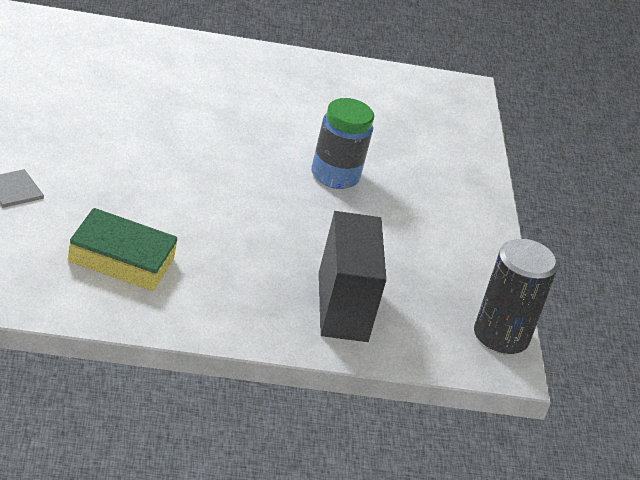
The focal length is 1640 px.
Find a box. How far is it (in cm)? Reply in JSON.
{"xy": [351, 276], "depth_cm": 175.6}
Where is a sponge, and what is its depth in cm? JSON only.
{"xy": [122, 249], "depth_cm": 180.8}
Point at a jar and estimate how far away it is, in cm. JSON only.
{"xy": [343, 143], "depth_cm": 197.9}
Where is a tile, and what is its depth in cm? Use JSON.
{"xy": [18, 189], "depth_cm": 189.7}
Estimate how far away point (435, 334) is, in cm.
185.0
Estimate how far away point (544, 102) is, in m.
3.892
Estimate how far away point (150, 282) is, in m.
1.804
